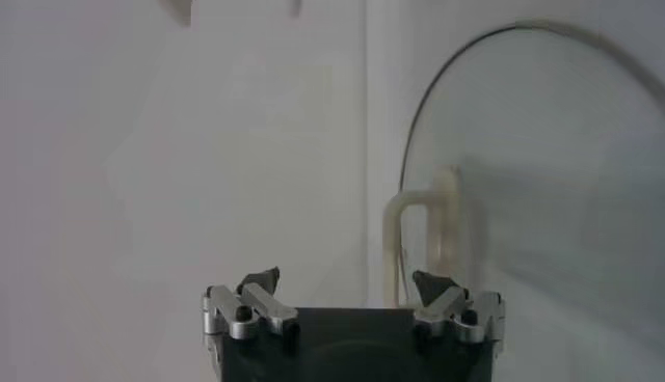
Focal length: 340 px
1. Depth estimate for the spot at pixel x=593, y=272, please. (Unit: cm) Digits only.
15.4
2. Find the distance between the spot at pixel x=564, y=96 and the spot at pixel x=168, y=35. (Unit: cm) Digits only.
44.8
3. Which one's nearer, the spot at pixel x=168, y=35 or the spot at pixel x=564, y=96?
spot at pixel x=564, y=96
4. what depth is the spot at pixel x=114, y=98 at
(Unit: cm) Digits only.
43.7
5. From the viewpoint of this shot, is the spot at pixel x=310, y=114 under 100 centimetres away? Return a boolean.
true
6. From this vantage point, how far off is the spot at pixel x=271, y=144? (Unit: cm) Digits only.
48.2
